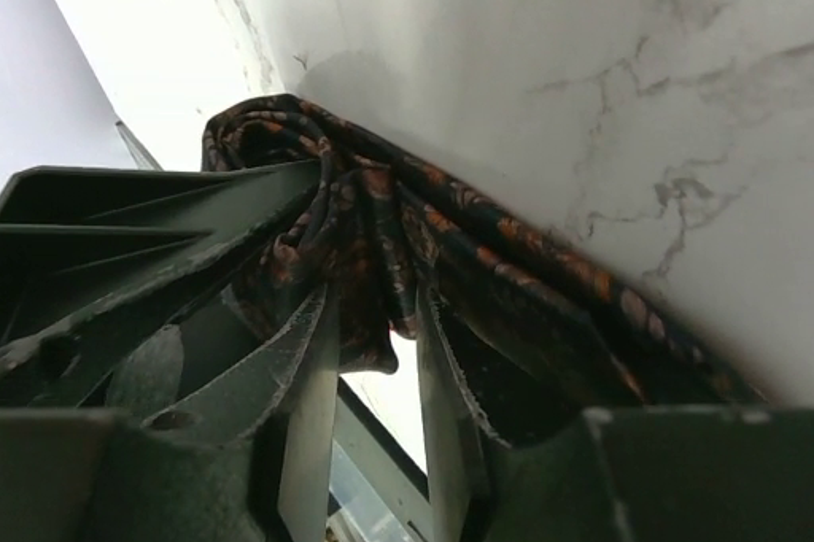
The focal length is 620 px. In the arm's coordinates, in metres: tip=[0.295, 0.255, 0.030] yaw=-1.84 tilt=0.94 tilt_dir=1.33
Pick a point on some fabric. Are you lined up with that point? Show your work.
Fabric: pixel (390, 226)
Spot straight below the gripper: (404, 280)
Error right in the image: about -0.009 m
Error up in the image: about 0.010 m
Image right, in the arm's axes = (cos(yaw), sin(yaw)) = (cos(-1.84), sin(-1.84)) = (-0.266, -0.964)
Image up, in the arm's axes = (-sin(yaw), cos(yaw)) = (0.964, -0.266)
Move = error right * image right + error up * image up = -0.009 * (-0.266, -0.964) + 0.010 * (0.964, -0.266) = (0.012, 0.006) m
New position = tip + move = (0.295, 0.255) + (0.012, 0.006) = (0.307, 0.261) m
Distance to move = sqrt(0.012^2 + 0.006^2) = 0.013 m
Lined up (within 0.02 m)? 0.013 < 0.02, so yes
